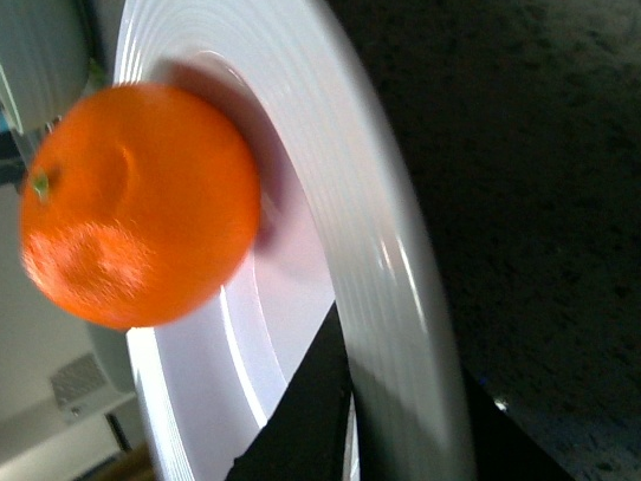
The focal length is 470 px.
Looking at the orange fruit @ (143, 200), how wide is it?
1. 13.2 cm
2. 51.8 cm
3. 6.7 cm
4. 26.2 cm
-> 3
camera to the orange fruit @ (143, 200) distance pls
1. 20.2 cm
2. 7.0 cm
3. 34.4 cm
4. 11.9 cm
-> 4
